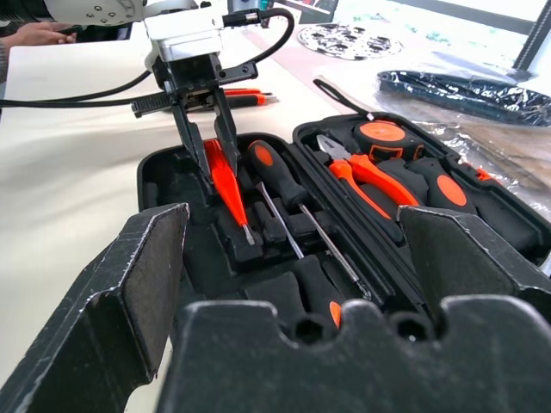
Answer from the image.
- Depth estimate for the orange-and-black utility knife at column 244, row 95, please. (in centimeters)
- Approx. 44.4 centimeters.
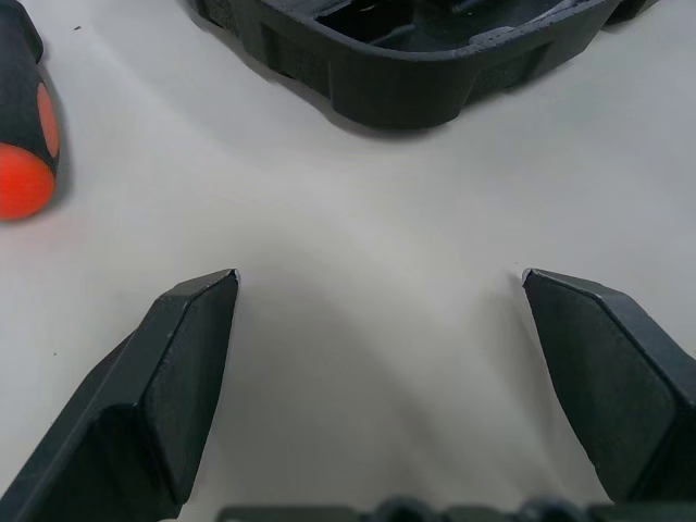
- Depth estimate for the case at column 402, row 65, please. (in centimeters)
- Approx. 11.1 centimeters.
